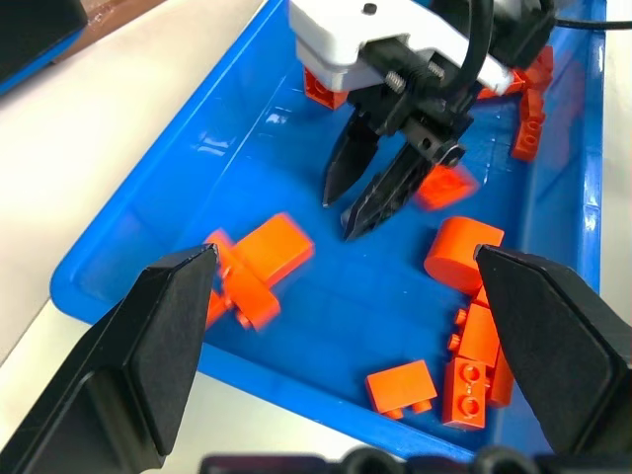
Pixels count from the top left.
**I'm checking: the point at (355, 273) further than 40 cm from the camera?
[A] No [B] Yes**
A

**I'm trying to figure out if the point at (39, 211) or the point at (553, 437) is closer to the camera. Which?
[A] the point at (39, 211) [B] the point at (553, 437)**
B

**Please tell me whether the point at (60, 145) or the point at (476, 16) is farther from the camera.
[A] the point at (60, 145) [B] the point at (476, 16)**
A

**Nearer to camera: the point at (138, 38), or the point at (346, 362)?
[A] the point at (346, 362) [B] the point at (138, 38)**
A

